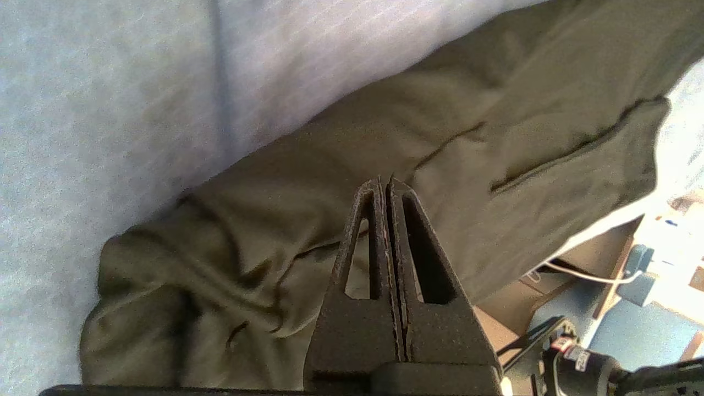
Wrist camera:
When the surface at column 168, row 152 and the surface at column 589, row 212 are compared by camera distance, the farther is the surface at column 589, row 212.
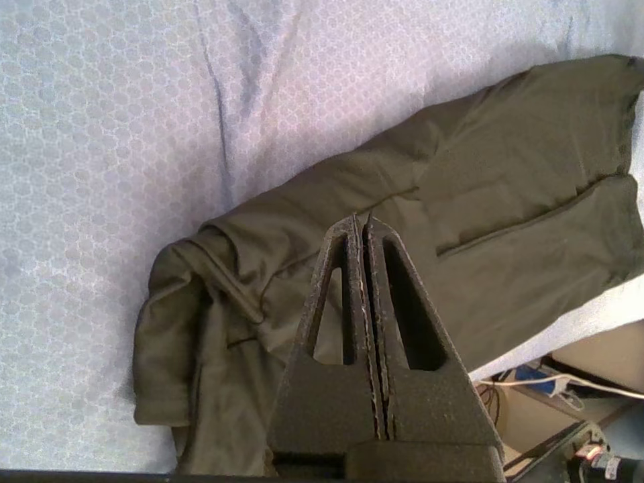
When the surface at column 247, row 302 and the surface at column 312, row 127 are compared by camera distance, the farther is the surface at column 312, row 127.
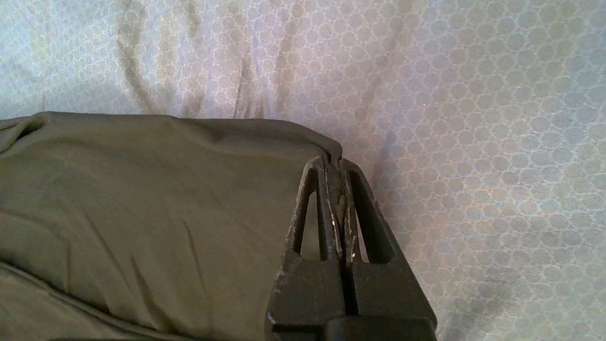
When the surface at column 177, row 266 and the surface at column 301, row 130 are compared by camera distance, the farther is the surface at column 177, row 266.
